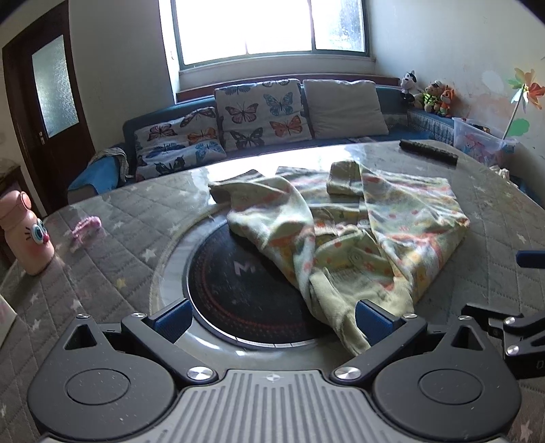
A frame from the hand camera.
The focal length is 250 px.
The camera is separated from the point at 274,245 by 0.282 metres.
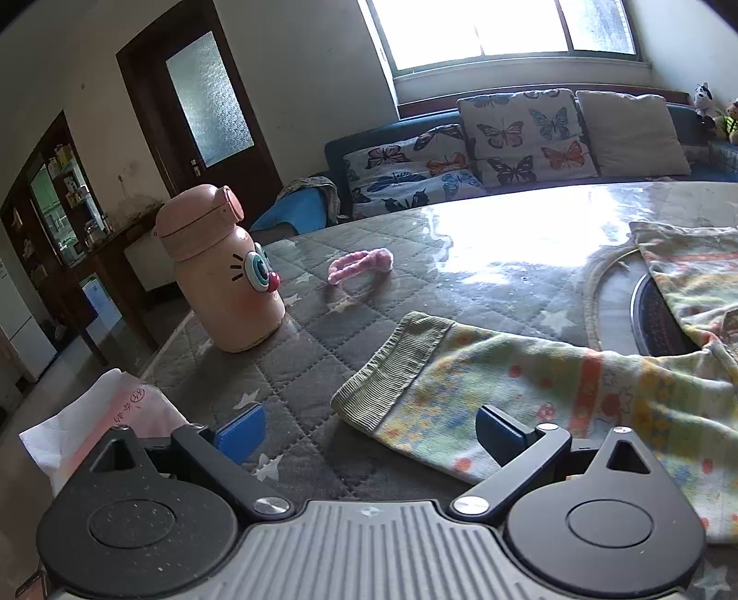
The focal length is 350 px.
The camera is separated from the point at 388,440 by 0.182 metres.
